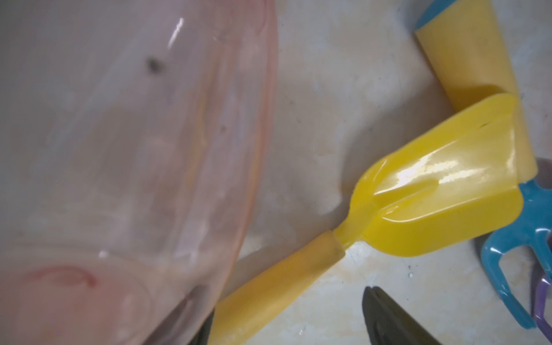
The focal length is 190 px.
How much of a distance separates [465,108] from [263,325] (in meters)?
0.155

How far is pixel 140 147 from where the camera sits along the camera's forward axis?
0.094 meters

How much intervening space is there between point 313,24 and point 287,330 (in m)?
0.174

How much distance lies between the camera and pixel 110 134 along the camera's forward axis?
9.2cm

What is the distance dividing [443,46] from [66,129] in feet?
0.583

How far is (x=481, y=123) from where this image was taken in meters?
0.091

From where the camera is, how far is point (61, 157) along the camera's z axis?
92 millimetres

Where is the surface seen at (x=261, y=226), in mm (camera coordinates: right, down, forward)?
(-12, 24, 115)

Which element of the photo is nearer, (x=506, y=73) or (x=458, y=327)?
(x=506, y=73)

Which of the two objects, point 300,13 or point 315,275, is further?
point 315,275

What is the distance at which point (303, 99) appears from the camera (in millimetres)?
99

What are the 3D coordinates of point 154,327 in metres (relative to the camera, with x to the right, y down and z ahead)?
(-0.077, 0.081, 0.115)

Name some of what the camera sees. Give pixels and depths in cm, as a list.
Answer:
- bottle [119,149]: 9.4 cm

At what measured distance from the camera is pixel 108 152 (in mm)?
94

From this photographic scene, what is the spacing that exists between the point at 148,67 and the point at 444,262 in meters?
0.210

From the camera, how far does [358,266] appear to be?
0.130 metres

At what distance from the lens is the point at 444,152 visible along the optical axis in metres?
0.100

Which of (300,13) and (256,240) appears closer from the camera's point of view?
(300,13)
